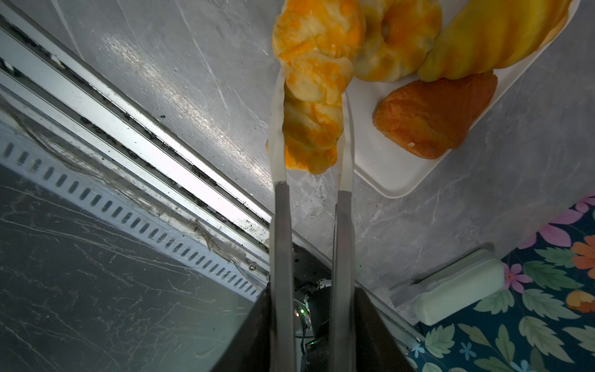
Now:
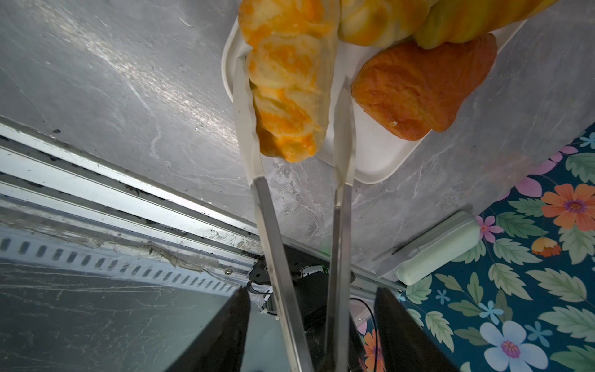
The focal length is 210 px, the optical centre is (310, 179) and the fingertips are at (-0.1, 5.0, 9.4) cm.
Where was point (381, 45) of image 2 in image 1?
[390, 81]
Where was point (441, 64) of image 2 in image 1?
[443, 95]
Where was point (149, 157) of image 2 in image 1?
[216, 146]
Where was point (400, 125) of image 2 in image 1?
[418, 146]
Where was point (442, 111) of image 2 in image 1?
[452, 130]
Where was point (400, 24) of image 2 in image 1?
[403, 65]
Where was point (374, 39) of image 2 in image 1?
[384, 76]
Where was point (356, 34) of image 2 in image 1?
[369, 74]
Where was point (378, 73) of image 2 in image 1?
[392, 106]
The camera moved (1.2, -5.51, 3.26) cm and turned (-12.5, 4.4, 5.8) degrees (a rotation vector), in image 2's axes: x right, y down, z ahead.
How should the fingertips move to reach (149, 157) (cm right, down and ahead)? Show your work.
Same point in image 1: (216, 146)
Lens distortion: small
Corrected for the turn = (216, 146) rotated by (12.5, -4.4, -5.8) degrees = (184, 106)
Parallax in y = 106 - 157 = -51 px
Pixels from centre = 106 - 179 = -73 px
Depth = (focal length * move down - pixels from centre * move ahead) / parallax = (210 * (-5.51) - (-73) * 3.26) / (-51) = (-1157.1 - (-237.98)) / (-51) = -919.12 / (-51) = 18.0 cm
Right of the camera: about -14.0 cm
Down from the camera: about -1.8 cm
Offset = (right, down, depth) - fingertips = (-14.0, -1.8, 18.0) - (-0.1, 5.0, 9.4) = (-13.9, -6.8, 8.6) cm
Is that point where the fingertips would close? no
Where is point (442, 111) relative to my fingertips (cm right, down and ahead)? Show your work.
Same point in image 1: (452, 130)
Lens distortion: small
Corrected for the turn = (452, 130) rotated by (12.5, -4.4, -5.8) degrees = (432, 68)
Parallax in y = 68 - 111 = -43 px
Pixels from centre = 68 - 179 = -111 px
Depth = (focal length * move down - pixels from centre * move ahead) / parallax = (210 * (-5.51) - (-111) * 3.26) / (-43) = (-1157.1 - (-361.86)) / (-43) = -795.24 / (-43) = 18.5 cm
Right of the camera: about 11.6 cm
Down from the camera: about -5.7 cm
Offset = (right, down, depth) - fingertips = (11.6, -5.7, 18.5) - (-0.1, 5.0, 9.4) = (11.7, -10.7, 9.1) cm
Is that point where the fingertips would close? no
